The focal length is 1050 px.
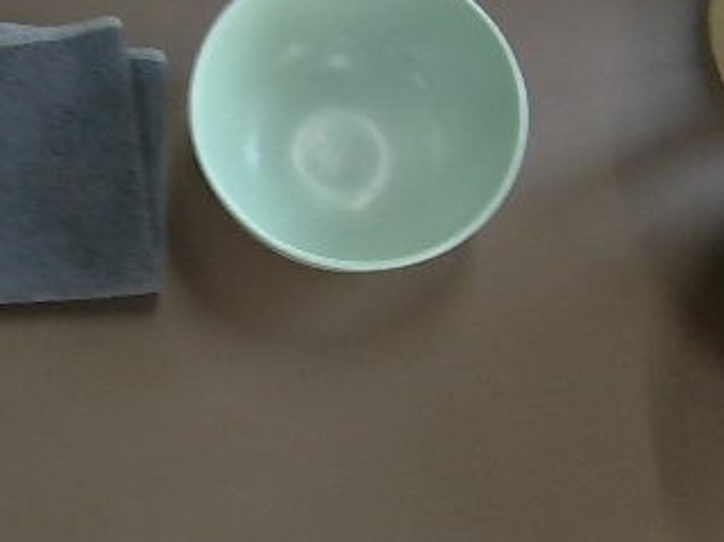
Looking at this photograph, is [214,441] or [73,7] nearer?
[214,441]

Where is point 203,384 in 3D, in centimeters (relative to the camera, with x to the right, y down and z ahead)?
(-6.6, 4.7, 43.0)

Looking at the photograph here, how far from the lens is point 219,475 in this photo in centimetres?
42.2

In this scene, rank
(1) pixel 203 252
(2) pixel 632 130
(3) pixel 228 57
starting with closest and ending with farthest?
(3) pixel 228 57 < (1) pixel 203 252 < (2) pixel 632 130

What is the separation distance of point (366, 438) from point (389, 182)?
109mm

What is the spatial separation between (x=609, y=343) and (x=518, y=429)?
0.187 feet

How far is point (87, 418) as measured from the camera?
16.44 inches

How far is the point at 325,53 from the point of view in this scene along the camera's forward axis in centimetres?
45.0

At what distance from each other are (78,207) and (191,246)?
0.165ft

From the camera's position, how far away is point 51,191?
0.430m

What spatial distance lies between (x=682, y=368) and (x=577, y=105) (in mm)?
127

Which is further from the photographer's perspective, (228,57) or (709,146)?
(709,146)

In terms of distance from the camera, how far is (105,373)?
1.388 feet

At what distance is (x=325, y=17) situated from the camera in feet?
1.449

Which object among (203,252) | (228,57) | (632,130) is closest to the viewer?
(228,57)

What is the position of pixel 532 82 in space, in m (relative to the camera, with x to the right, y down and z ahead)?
(0.077, -0.086, 0.492)

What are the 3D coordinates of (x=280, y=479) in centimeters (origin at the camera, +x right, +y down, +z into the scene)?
(-3.3, 8.5, 42.6)

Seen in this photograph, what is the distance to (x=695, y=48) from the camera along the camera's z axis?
0.512 meters

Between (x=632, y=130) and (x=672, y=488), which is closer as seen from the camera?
(x=672, y=488)

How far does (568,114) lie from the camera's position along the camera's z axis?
1.611 ft

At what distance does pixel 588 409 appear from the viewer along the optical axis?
458 millimetres

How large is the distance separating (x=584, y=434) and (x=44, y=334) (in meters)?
0.230

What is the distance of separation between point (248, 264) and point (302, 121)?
0.215ft
